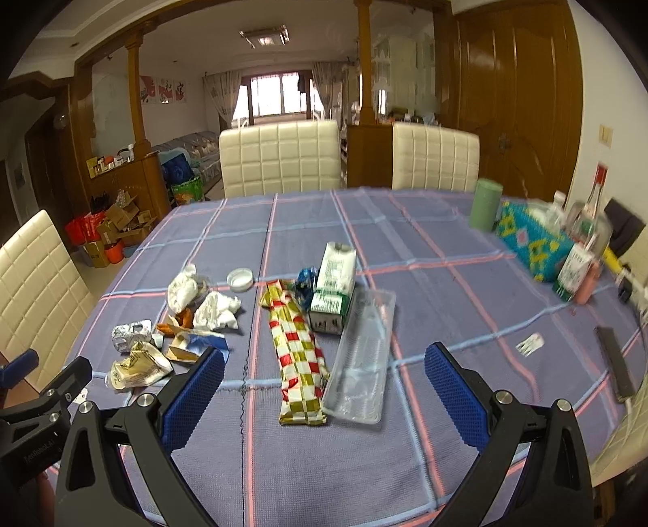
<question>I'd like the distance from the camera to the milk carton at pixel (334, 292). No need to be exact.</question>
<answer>about 27 centimetres</answer>
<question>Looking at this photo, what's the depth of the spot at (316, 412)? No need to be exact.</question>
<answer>about 19 centimetres</answer>
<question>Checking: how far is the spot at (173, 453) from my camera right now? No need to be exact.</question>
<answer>about 16 centimetres</answer>
